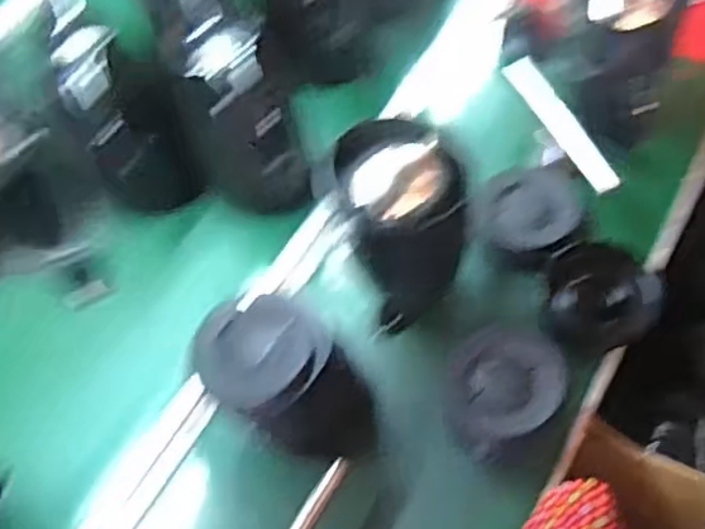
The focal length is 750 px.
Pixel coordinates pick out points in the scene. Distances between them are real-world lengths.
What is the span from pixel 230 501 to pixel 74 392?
188 mm

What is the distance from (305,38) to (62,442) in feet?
1.594

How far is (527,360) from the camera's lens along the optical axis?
0.680m

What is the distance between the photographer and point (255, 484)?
72.2 centimetres

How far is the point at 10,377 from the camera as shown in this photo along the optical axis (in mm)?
738

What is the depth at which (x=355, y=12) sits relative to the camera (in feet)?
3.118

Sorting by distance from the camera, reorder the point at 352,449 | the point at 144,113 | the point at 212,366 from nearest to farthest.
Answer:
the point at 212,366 → the point at 352,449 → the point at 144,113

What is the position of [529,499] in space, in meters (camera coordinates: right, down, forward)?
(0.165, 0.219, 0.660)

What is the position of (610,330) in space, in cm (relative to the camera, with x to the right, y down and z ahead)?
(26.6, 6.7, 73.8)

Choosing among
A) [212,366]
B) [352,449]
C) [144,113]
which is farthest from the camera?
[144,113]

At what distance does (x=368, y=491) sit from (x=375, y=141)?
0.324m

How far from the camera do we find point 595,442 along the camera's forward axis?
73.0 centimetres

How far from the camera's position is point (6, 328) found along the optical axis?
2.406 ft

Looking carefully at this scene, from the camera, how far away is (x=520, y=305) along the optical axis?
0.759 metres

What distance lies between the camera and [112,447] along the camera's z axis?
0.780 metres

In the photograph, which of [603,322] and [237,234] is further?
[237,234]

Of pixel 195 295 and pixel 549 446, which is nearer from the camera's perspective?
pixel 549 446

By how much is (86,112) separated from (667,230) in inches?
23.56

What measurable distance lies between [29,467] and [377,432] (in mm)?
329

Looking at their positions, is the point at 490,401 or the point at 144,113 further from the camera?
the point at 144,113

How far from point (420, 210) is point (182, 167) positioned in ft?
1.068

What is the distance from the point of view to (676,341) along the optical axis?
0.788m

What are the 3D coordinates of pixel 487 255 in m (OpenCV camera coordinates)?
(0.147, -0.009, 0.799)
